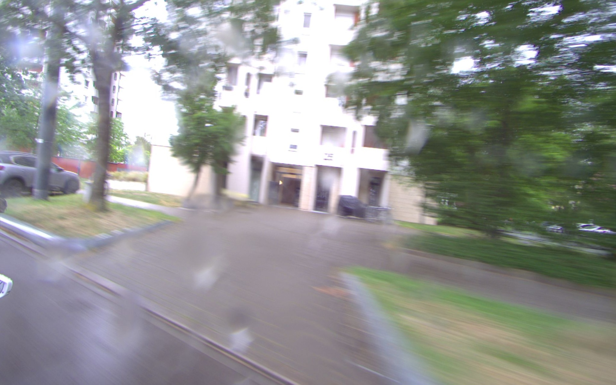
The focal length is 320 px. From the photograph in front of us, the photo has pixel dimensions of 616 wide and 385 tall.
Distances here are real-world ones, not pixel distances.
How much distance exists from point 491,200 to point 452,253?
157 cm

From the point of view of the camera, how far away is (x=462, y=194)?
8.42 metres

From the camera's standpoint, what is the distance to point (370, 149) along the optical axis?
20.1 m

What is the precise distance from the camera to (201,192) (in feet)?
68.7

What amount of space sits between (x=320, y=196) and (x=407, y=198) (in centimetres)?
602

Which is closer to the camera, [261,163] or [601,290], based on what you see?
[601,290]

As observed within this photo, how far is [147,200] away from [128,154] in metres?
37.6

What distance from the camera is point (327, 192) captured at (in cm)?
2235

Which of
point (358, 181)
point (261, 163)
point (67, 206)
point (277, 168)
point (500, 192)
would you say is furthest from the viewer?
point (277, 168)

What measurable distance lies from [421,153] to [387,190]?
1183 cm

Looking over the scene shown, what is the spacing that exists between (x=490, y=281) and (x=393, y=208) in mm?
15490

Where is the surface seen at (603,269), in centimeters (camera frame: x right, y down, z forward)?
(612, 137, 659)

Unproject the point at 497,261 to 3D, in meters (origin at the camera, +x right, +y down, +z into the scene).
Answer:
(4.49, 1.39, 7.59)

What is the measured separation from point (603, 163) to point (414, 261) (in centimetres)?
512

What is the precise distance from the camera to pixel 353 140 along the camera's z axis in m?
22.1

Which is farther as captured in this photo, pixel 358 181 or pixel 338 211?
pixel 358 181

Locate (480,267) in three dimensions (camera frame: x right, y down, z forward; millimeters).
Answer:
(4189, 1567, 7759)

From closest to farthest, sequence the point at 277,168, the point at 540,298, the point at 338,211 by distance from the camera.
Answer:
the point at 540,298
the point at 338,211
the point at 277,168

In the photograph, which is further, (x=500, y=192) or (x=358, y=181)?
(x=358, y=181)

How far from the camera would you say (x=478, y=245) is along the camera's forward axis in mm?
8042

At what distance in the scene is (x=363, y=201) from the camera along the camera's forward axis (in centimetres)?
2208

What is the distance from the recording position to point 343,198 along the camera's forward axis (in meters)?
18.4

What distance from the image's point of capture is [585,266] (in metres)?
6.74
